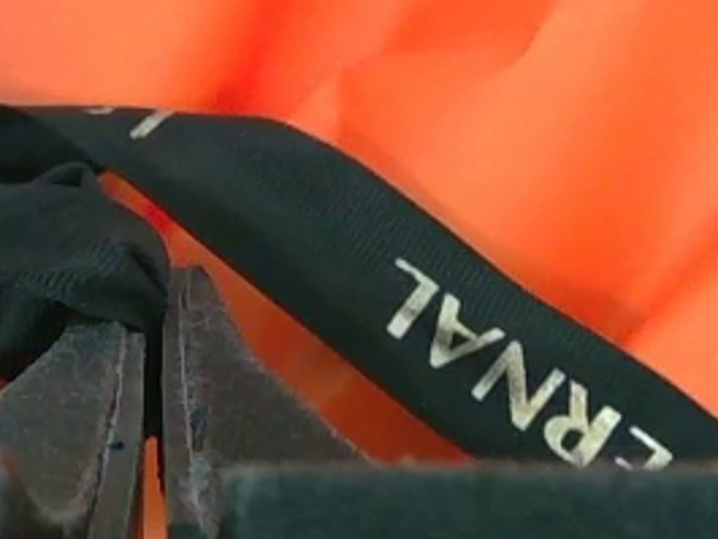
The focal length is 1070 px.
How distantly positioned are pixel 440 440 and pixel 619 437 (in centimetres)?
2.4

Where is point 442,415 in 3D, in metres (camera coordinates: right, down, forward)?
(0.011, 0.020, 0.159)

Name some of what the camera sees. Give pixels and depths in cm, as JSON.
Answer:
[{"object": "ribbon", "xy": [386, 269], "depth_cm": 16.2}]

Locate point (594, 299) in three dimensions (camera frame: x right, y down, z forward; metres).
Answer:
(0.039, 0.005, 0.194)

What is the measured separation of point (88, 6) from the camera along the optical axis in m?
0.197

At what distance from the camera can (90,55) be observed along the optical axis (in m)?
0.196

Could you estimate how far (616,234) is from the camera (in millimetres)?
195

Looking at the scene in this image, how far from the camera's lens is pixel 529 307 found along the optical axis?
0.534 feet

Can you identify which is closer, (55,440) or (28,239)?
(55,440)

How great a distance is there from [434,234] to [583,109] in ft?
0.155

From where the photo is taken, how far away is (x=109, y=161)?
0.157 meters

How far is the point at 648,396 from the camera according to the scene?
16.1cm

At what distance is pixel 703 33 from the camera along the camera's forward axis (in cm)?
19.8

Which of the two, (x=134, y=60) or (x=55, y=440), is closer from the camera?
(x=55, y=440)

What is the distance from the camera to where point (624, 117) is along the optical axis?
19.6cm

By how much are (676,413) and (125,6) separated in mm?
118

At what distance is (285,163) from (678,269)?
0.073 meters

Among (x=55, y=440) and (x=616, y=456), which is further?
(x=616, y=456)
